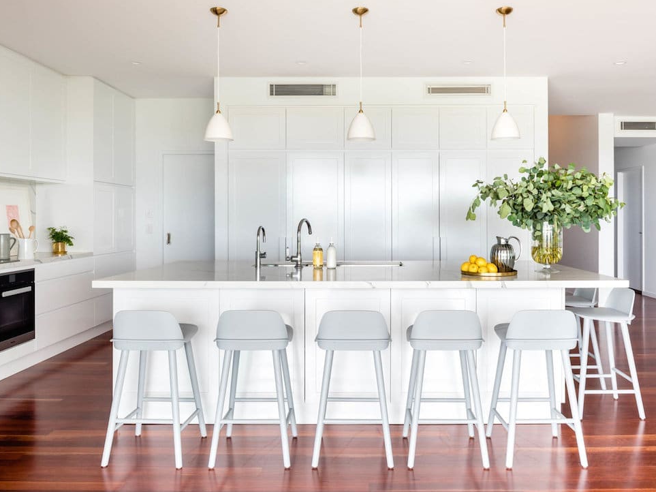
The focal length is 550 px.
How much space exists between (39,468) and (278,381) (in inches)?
47.6

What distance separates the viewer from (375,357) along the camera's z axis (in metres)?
2.68

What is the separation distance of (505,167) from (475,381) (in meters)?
3.57

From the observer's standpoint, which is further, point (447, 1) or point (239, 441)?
point (447, 1)

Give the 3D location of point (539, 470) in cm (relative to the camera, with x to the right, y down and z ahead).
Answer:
(100, 106, 262)

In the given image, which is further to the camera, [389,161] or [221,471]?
[389,161]

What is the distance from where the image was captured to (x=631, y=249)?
9.34m

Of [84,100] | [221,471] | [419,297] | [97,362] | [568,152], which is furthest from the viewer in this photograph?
[568,152]

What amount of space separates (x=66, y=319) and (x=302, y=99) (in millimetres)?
3077

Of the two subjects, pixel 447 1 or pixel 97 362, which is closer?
pixel 447 1

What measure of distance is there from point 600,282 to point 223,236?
3771 mm

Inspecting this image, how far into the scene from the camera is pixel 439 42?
14.8 ft

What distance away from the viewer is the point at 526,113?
18.6ft

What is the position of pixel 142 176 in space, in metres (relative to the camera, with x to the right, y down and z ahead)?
(-2.16, -0.81, 6.44)

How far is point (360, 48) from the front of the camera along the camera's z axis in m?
4.63

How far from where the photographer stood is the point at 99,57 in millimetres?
4861

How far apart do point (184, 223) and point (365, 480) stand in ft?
15.1

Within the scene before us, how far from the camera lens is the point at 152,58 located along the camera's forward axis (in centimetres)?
487

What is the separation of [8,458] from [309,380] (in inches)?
62.0

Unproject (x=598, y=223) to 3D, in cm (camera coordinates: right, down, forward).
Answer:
(159, -13, 326)

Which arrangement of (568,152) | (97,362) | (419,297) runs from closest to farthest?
1. (419,297)
2. (97,362)
3. (568,152)

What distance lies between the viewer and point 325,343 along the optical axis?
268 cm

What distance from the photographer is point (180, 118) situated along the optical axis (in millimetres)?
6393
